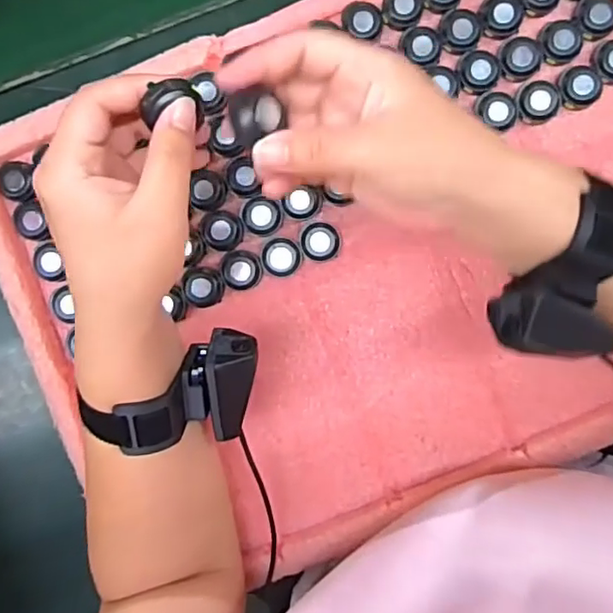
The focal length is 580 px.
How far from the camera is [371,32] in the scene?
0.404m

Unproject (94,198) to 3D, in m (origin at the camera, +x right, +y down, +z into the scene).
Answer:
(-0.094, -0.049, 0.261)

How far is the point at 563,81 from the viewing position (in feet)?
1.295

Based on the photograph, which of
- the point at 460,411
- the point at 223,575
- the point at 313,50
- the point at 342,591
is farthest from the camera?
the point at 460,411

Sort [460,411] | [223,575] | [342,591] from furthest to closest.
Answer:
[460,411] > [223,575] > [342,591]

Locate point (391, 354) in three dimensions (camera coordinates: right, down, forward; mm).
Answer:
(63, 34, 430)

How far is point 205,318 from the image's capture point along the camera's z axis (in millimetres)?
435

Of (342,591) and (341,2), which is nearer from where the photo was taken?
(342,591)

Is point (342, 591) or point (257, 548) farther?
point (257, 548)

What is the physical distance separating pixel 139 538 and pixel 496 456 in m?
0.246

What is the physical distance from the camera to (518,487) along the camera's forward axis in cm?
35.3

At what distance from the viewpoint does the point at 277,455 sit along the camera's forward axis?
44.5 cm

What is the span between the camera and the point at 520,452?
1.370ft

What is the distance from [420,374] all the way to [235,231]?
0.560 feet

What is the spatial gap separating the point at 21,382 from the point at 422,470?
1.044 ft

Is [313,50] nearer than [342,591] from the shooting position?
Yes

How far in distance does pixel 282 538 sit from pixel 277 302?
0.574 feet

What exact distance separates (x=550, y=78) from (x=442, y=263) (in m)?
0.155

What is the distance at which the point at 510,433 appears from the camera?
1.408 feet

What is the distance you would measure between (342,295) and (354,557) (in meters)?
0.173

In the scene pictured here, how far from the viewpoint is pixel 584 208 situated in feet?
0.887

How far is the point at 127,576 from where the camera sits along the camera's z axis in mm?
362

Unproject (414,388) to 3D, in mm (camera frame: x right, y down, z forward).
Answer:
(80, 59, 430)
